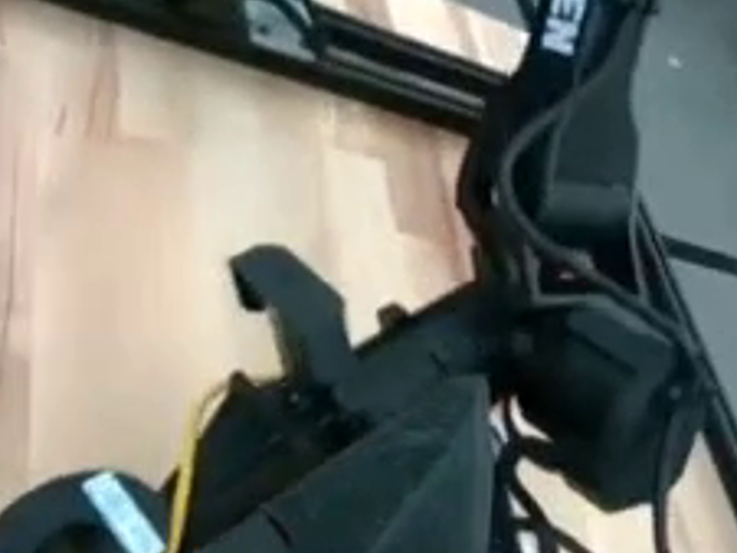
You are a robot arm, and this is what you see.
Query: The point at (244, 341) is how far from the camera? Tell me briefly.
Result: 0.599 m from the camera.
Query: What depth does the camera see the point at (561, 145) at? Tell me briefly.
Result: Estimated at 0.439 m.
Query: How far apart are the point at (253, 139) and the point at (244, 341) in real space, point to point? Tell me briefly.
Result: Estimated: 0.164 m.
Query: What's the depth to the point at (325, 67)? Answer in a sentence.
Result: It's 0.771 m away.
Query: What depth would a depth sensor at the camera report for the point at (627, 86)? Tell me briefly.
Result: About 0.448 m from the camera.
